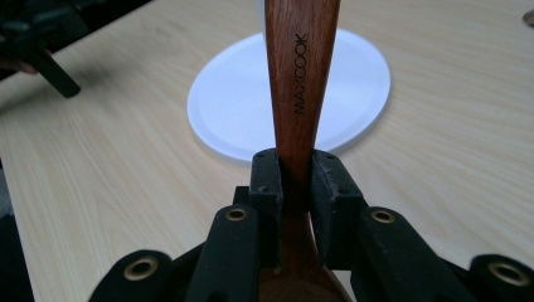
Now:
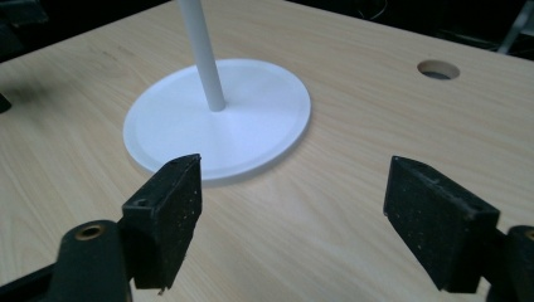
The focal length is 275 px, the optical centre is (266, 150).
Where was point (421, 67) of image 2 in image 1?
[527, 18]
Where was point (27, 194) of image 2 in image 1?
[105, 176]
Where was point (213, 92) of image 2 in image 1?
hidden
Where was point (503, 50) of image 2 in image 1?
out of view
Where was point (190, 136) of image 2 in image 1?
[257, 114]
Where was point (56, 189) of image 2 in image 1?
[130, 171]
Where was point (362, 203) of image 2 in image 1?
[463, 189]
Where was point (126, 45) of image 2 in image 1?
[178, 20]
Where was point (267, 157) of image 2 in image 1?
[346, 137]
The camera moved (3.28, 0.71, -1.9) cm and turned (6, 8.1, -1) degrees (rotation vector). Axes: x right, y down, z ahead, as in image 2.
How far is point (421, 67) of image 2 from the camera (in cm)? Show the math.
Same point in image 1: (527, 18)
Lens distortion: small
With the camera's turn undone = (527, 18) rotated by (-6, -8.1, 1) degrees = (455, 67)
Parallax in x = 455 − 421 = 34 px
Pixels from centre = 455 − 266 = 189 px
Depth = (focal length × move right − pixels from centre × move ahead) ÷ parallax = (275 × 3.28 − 189 × (-1.9)) ÷ 34 = (902 − (-359.1)) ÷ 34 = 1261.1 ÷ 34 = 37.1 cm
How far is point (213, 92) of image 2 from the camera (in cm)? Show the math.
Same point in image 1: hidden, so can't triangulate
Depth ≈ 29.0 cm
